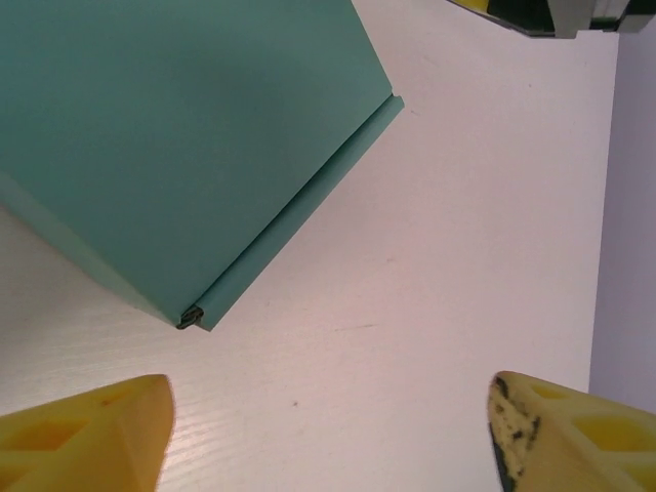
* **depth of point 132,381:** 87 mm
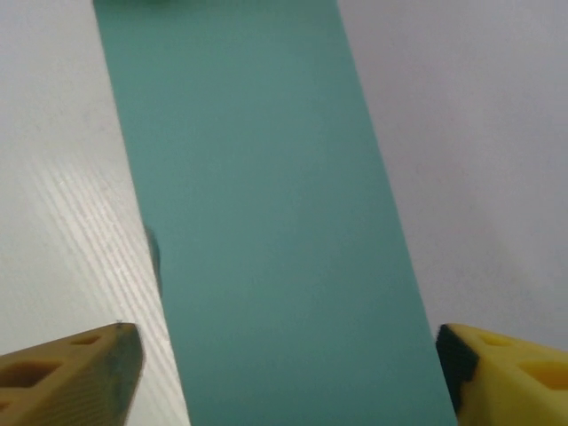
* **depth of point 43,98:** 168 mm
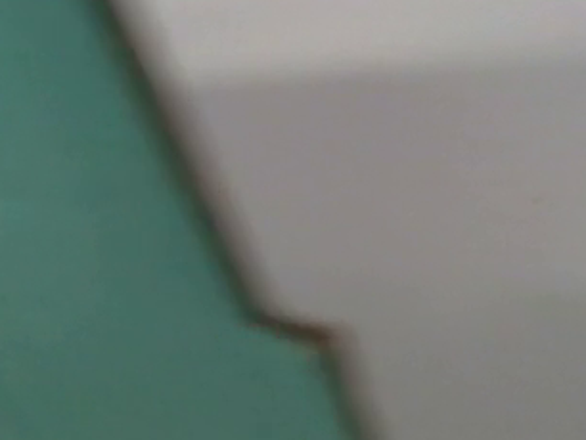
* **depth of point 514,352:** 216 mm
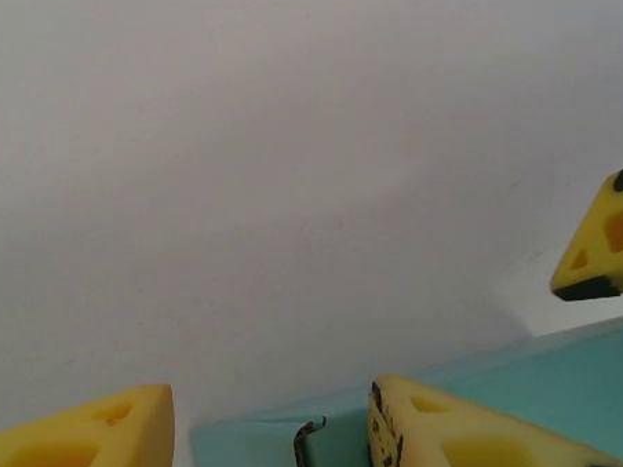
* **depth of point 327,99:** 249 mm
